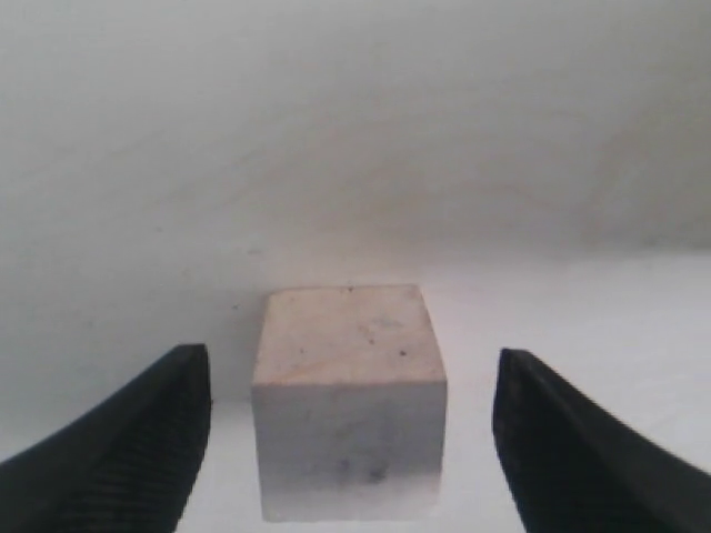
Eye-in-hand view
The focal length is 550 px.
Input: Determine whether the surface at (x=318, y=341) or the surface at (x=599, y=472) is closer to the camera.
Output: the surface at (x=599, y=472)
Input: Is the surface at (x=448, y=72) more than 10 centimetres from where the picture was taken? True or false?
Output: true
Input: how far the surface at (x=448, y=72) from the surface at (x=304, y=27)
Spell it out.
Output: three centimetres
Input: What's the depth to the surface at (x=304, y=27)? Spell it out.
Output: twelve centimetres
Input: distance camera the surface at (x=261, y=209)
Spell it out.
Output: thirteen centimetres
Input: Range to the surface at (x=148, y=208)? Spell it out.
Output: thirteen centimetres
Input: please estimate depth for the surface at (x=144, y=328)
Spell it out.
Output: fifteen centimetres
